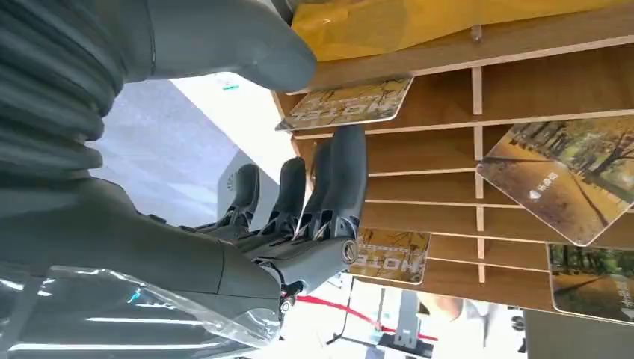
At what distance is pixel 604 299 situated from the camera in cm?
14.6

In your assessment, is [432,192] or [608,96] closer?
[608,96]

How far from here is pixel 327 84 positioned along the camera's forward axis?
15.9cm

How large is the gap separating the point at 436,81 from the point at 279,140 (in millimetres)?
228

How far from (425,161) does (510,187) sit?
0.135ft

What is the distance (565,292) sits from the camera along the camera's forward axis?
0.153 metres

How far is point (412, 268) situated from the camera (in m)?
0.186

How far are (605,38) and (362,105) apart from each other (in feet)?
0.277

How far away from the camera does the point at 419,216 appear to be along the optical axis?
20.3 centimetres

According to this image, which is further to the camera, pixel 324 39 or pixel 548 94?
pixel 324 39

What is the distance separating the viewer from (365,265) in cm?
20.0

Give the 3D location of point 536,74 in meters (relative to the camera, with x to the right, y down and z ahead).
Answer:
(0.096, -0.047, 0.141)

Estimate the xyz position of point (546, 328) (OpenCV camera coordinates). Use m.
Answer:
(0.196, 0.126, 0.273)

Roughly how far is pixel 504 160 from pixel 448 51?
58 millimetres

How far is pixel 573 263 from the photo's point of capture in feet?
0.531

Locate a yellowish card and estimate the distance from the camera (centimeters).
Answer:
(349, 101), 14.3 centimeters

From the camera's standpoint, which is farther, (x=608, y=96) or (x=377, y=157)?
(x=377, y=157)

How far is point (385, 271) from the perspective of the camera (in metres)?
0.191
